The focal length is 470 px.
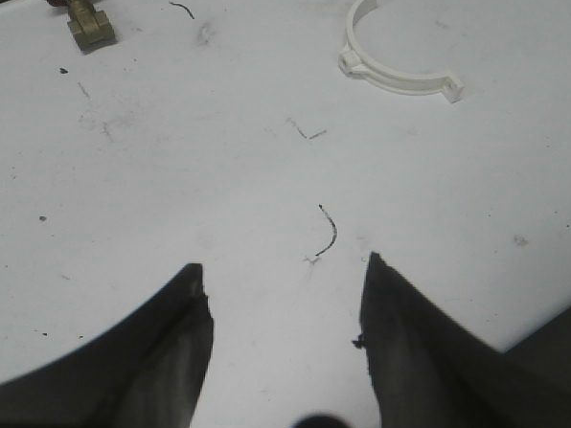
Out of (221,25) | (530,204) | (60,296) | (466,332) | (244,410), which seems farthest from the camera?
(221,25)

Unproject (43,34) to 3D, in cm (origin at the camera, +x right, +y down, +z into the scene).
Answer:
(-22.4, -16.6, 43.4)

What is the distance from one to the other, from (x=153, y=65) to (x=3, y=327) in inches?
9.52

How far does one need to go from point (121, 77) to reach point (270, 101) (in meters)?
0.134

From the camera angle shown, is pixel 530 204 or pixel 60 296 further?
pixel 530 204

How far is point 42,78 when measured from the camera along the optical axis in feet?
1.349

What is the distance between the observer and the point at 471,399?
0.225 ft

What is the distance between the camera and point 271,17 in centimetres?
45.0

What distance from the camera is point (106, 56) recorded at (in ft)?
1.391

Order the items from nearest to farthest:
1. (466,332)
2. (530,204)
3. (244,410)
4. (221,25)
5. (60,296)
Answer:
(466,332) → (244,410) → (60,296) → (530,204) → (221,25)

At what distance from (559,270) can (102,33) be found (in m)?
0.419

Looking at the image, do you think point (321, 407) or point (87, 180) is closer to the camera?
point (321, 407)

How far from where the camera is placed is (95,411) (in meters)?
0.062

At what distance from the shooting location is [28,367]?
0.305 m

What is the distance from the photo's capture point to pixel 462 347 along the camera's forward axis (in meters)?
0.082

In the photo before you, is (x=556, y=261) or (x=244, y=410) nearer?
(x=244, y=410)

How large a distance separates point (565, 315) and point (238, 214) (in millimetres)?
238

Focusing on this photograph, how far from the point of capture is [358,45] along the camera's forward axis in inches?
16.70

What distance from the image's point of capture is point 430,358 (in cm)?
8.2

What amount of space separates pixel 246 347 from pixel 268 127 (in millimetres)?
178

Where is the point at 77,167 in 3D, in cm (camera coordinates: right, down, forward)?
(-16.3, -3.7, 37.2)

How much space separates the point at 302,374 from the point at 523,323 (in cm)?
15.3

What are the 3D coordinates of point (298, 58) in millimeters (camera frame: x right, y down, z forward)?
(12, -143, 427)
